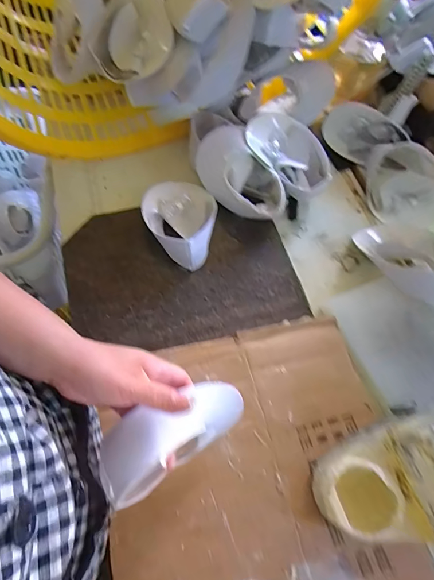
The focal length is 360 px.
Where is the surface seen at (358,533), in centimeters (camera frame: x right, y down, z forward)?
(13.7, 24.0, 38.1)

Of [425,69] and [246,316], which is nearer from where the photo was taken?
[246,316]

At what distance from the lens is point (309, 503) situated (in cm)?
42.6

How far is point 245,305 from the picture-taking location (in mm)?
531

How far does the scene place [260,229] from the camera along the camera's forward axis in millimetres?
592

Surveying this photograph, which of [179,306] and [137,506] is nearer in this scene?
[137,506]

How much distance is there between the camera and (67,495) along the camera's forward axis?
0.255m

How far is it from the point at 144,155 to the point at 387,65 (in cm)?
48.8

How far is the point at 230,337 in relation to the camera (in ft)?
1.633

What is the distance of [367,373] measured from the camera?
51.2cm

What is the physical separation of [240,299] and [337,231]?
0.733 feet

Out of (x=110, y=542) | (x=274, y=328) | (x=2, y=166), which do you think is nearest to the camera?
(x=110, y=542)

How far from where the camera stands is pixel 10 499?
0.661 feet

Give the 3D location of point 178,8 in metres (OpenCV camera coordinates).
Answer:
(-0.058, -0.406, 0.495)

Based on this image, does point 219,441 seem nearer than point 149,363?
No

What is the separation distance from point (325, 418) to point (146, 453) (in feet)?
0.850

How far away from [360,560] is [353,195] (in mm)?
537

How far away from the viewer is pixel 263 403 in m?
0.464

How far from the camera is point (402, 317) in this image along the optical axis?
54.9cm

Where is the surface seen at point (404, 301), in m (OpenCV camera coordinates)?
(0.270, 0.015, 0.558)

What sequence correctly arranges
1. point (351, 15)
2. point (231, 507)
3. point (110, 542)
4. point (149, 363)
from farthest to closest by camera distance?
point (351, 15)
point (231, 507)
point (110, 542)
point (149, 363)

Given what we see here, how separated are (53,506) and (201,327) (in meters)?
0.295

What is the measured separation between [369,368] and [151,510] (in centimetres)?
33.1
